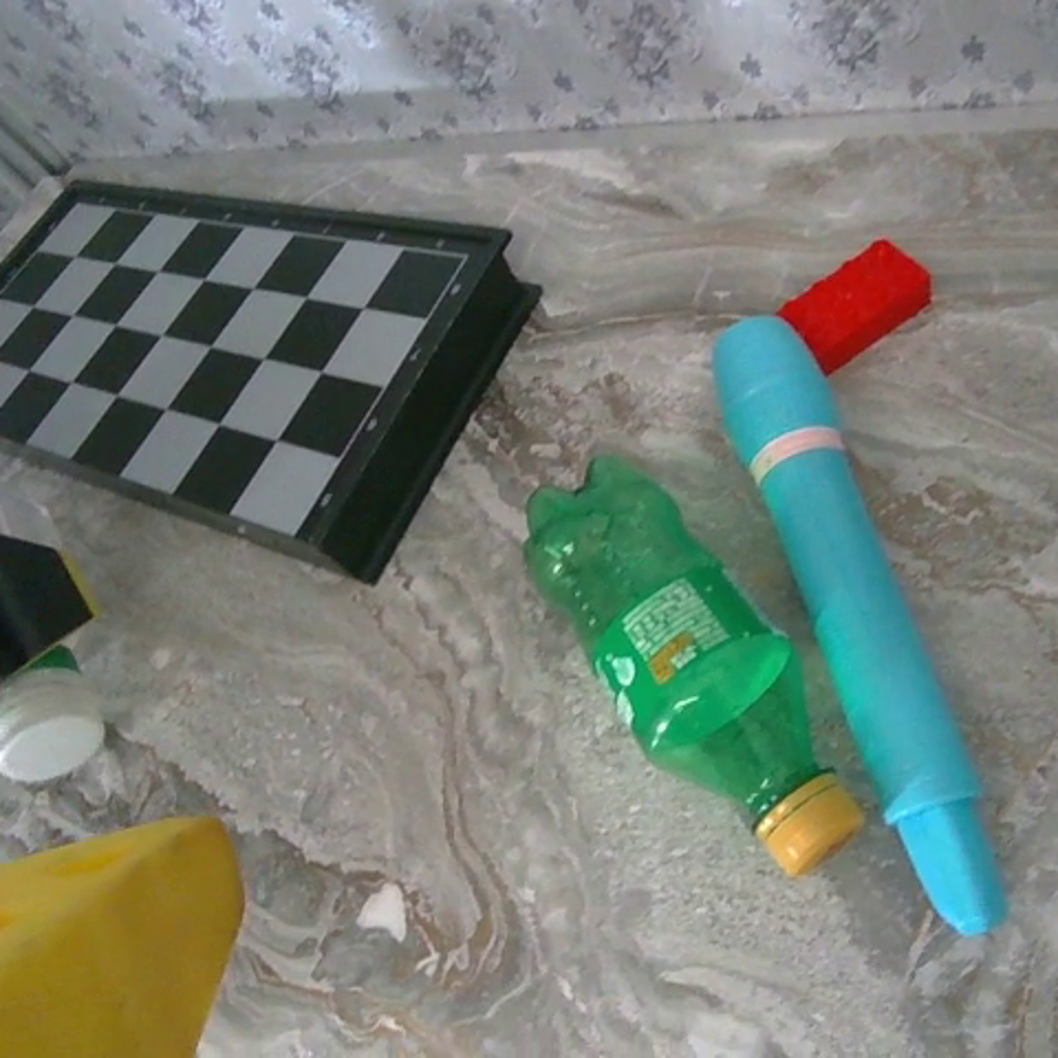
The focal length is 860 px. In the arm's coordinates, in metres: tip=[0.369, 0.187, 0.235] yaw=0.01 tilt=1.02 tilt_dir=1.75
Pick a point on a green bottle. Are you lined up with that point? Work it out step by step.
Green bottle: pixel (675, 651)
Where the gripper would land if lowered straight down: (853, 988)
Gap right in the image ≈ -0.036 m
Gap up in the image ≈ 0.091 m
Image right, in the arm's axes = (cos(yaw), sin(yaw)) = (cos(0.01), sin(0.01)) = (1.000, 0.010)
Image up, in the arm's axes = (-sin(yaw), cos(yaw)) = (-0.010, 1.000)
Move = gap right * image right + gap up * image up = -0.036 * (1.000, 0.010) + 0.091 * (-0.010, 1.000) = (-0.037, 0.091) m
Target = tip + move = (0.369, 0.187) + (-0.037, 0.091) = (0.332, 0.278) m
Distance to move = sqrt((-0.037)^2 + 0.091^2) = 0.098 m
Lined up (within 0.02 m)? 0.098 >= 0.02, so no
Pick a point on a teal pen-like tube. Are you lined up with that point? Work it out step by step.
Teal pen-like tube: pixel (840, 596)
Where the gripper would land if lowered straight down: (853, 988)
Gap right in the image ≈ 0.015 m
Gap up in the image ≈ 0.117 m
Image right, in the arm's axes = (cos(yaw), sin(yaw)) = (cos(0.01), sin(0.01)) = (1.000, 0.010)
Image up, in the arm's axes = (-sin(yaw), cos(yaw)) = (-0.010, 1.000)
Move = gap right * image right + gap up * image up = 0.015 * (1.000, 0.010) + 0.117 * (-0.010, 1.000) = (0.014, 0.117) m
Target = tip + move = (0.369, 0.187) + (0.014, 0.117) = (0.383, 0.304) m
Distance to move = sqrt(0.014^2 + 0.117^2) = 0.118 m
Lined up (within 0.02 m)? 0.118 >= 0.02, so no
